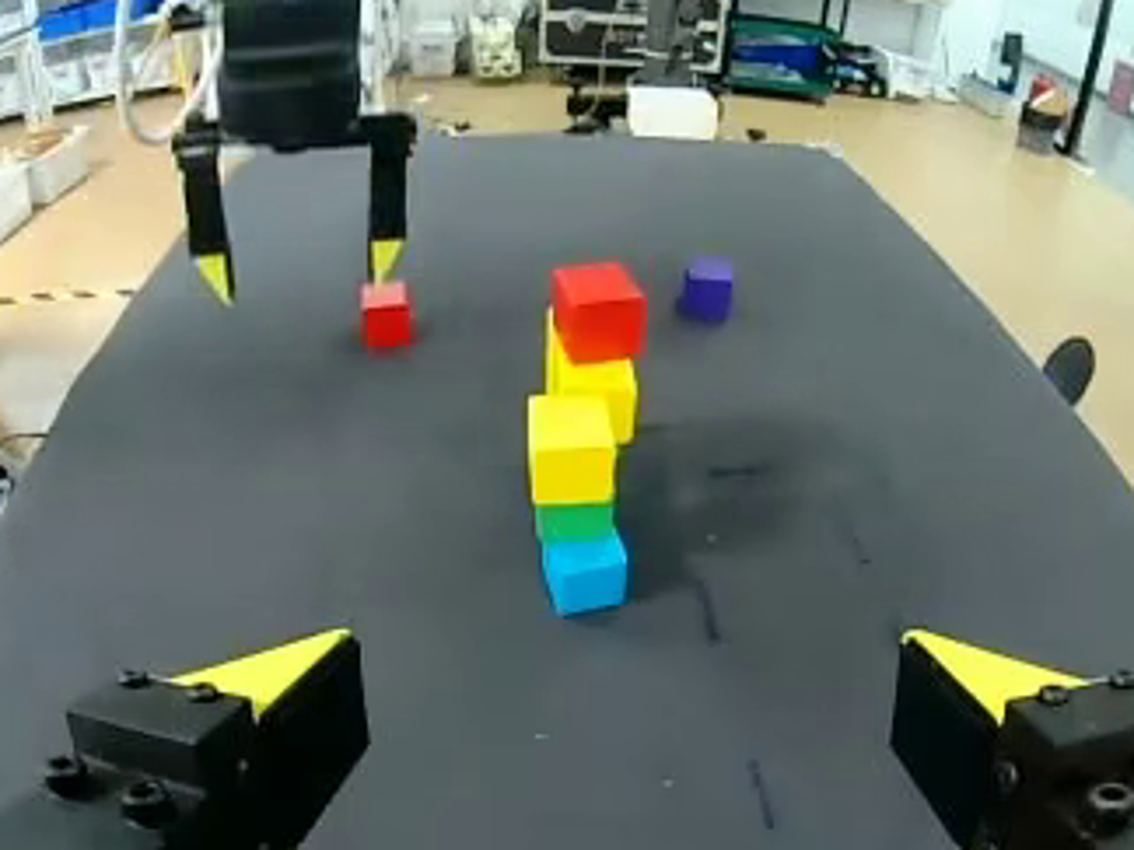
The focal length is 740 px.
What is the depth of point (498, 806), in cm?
23.3
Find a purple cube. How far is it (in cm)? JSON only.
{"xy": [708, 295], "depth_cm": 50.1}
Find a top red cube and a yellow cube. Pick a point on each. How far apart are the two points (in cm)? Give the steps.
Top red cube: pixel (600, 302), depth ≈ 28.7 cm
Yellow cube: pixel (568, 428), depth ≈ 27.0 cm
Difference across the image ≈ 4.9 cm
Depth difference = 28.7 - 27.0 = 1.7 cm
Straight-line distance = √(difference across the image² + depth difference²) = √(4.9² + 1.7²) = 5.2 cm
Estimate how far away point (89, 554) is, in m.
0.284
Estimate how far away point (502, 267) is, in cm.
54.1
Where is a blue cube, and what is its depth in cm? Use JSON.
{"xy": [582, 568], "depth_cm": 29.2}
